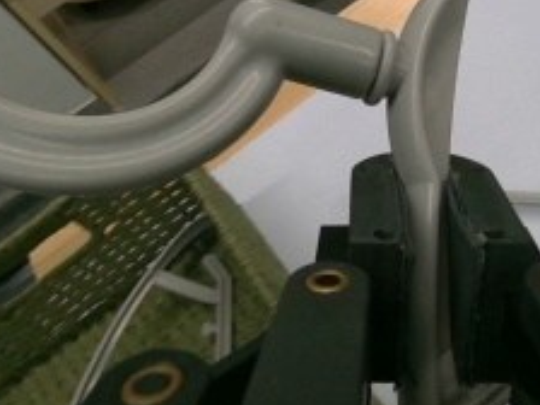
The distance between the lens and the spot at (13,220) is 149.3 cm.
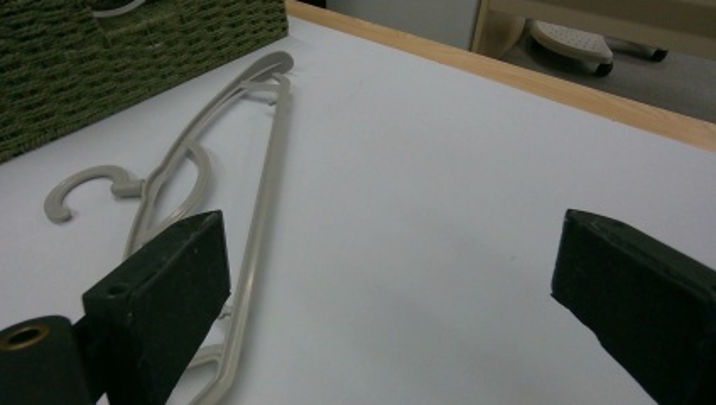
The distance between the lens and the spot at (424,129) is 35.9 cm.
